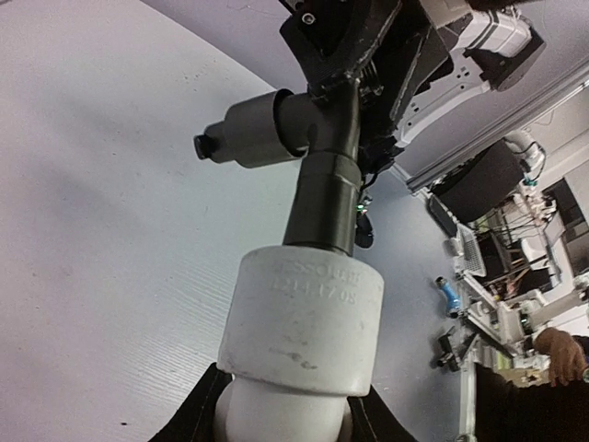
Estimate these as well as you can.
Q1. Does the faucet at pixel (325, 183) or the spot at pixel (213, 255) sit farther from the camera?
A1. The spot at pixel (213, 255)

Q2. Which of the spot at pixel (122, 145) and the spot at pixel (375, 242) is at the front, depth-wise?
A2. The spot at pixel (122, 145)

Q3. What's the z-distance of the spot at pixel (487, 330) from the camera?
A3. About 72.1 centimetres

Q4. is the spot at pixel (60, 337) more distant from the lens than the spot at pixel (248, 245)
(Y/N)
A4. N

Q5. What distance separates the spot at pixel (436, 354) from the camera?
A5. About 57.9 centimetres

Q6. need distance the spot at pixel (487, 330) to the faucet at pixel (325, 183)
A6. About 91.0 centimetres

